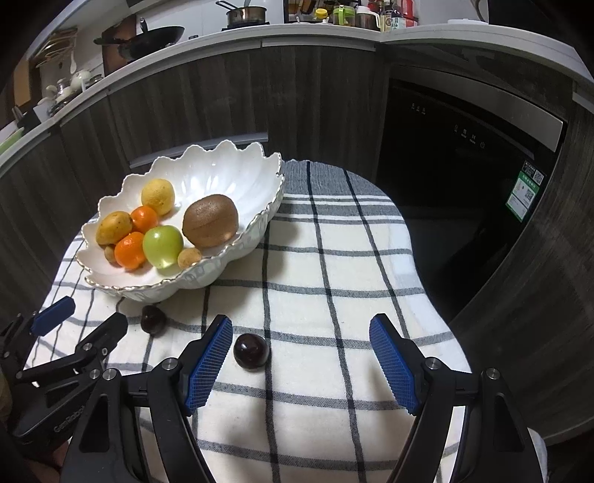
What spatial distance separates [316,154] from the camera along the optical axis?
76.6 centimetres

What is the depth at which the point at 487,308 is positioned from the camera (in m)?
0.306

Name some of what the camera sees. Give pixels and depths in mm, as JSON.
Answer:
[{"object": "checked cloth", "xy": [334, 260], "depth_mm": 241}, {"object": "white scalloped bowl", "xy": [223, 175], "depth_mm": 324}, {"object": "black built-in appliance", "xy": [464, 149], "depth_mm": 317}]

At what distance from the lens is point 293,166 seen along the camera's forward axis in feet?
1.275

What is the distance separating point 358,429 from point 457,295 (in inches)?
16.13

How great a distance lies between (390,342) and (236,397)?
0.128 m

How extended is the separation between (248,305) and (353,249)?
0.127 metres

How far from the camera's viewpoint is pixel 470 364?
336 millimetres

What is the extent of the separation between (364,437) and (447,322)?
17.13 inches

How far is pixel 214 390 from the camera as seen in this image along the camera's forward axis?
0.150 m

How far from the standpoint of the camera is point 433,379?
63mm

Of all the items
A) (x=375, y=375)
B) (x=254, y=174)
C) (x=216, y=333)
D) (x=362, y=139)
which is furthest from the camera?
(x=362, y=139)

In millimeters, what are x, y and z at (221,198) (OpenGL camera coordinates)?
(-82, 58, -222)

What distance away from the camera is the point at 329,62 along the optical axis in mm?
515

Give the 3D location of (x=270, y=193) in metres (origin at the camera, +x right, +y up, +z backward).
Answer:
(-0.034, 0.070, -0.251)

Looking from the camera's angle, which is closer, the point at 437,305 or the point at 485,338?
the point at 485,338

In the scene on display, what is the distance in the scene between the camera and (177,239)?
0.695ft

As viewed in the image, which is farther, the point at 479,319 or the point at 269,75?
the point at 269,75
